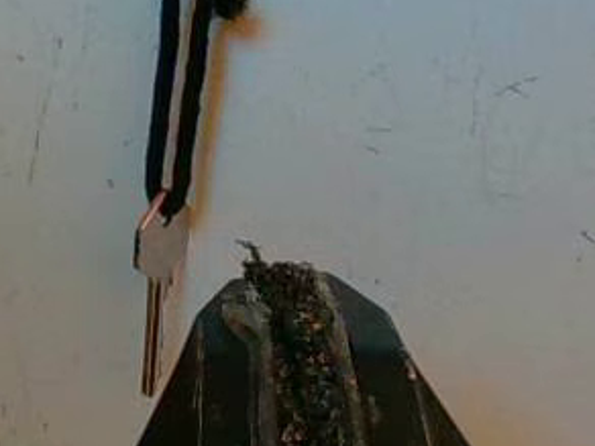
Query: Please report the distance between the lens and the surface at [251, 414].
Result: ~7.7 centimeters
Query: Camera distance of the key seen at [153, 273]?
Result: ~17.8 centimeters
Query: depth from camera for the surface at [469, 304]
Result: ~16.5 centimeters
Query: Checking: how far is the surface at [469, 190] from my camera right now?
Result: ~16.1 centimeters
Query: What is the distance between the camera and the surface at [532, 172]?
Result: ~15.7 centimeters
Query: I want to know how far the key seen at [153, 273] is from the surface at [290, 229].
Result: ~3.1 centimeters
